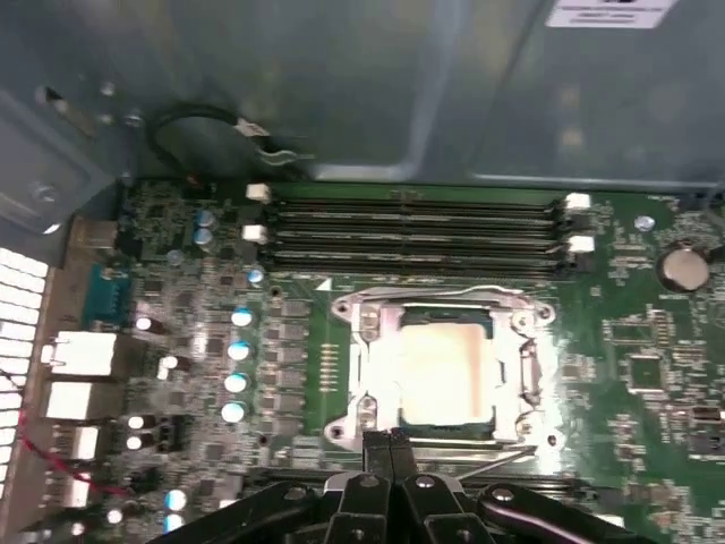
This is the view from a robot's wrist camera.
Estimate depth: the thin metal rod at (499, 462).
19 cm.

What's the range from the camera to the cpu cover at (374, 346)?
20 cm.

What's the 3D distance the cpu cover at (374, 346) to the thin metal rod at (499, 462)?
7 cm.

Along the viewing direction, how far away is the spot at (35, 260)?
17 cm.

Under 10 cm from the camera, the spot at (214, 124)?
No.

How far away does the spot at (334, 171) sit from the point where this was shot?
22 cm.

